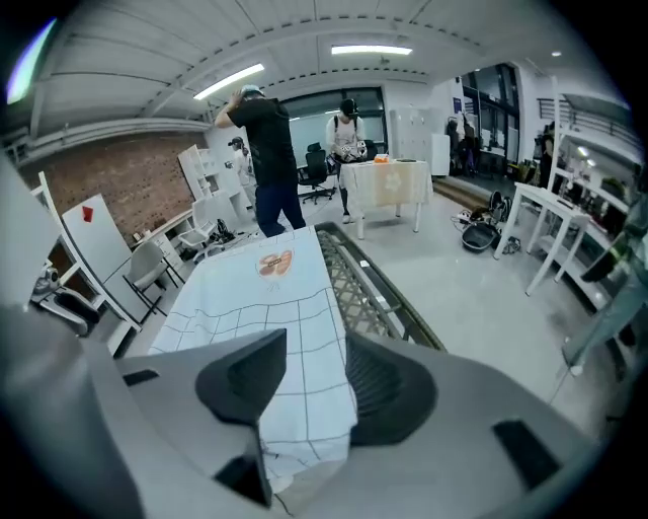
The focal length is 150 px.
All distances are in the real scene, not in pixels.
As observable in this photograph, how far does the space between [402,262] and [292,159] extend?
1.239 metres

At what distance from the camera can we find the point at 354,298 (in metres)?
0.313

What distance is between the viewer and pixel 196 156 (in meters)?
2.311

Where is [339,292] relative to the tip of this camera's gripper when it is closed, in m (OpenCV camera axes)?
(0.062, 0.021, 0.228)

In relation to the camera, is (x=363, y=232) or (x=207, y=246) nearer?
(x=363, y=232)

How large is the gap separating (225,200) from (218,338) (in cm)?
358.9

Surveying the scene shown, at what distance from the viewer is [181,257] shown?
2.078 metres

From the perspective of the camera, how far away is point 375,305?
29.0 cm

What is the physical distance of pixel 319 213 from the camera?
8.533 feet

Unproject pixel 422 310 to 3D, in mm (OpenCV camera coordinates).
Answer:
(723, 345, 876)

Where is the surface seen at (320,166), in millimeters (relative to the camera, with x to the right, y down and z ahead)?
(115, -1984, 2983)

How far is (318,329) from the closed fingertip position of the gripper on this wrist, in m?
0.173

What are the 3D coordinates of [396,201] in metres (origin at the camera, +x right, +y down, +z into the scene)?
(0.810, -0.580, 1.367)

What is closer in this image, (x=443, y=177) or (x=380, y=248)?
(x=380, y=248)

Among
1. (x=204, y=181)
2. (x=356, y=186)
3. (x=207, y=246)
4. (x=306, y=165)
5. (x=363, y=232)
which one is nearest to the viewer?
(x=356, y=186)

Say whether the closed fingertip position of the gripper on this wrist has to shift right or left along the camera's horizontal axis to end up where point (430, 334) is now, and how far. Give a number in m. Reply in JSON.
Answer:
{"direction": "right", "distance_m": 0.202}

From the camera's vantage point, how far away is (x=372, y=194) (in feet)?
4.407

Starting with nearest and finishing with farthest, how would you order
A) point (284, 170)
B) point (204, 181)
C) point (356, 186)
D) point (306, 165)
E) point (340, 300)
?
point (340, 300) < point (284, 170) < point (356, 186) < point (204, 181) < point (306, 165)

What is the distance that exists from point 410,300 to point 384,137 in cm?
416.9

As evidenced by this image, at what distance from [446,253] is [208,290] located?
5.913ft

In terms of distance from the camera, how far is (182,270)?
192.2 cm

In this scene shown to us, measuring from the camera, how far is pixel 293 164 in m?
0.996

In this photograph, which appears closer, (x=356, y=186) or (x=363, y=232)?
(x=356, y=186)

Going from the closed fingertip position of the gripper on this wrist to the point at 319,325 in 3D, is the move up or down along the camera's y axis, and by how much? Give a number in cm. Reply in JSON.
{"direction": "down", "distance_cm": 6.9}

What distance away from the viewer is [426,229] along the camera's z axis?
159.7cm

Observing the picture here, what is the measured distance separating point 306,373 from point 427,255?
152.3 centimetres

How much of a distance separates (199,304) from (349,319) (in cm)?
41.2
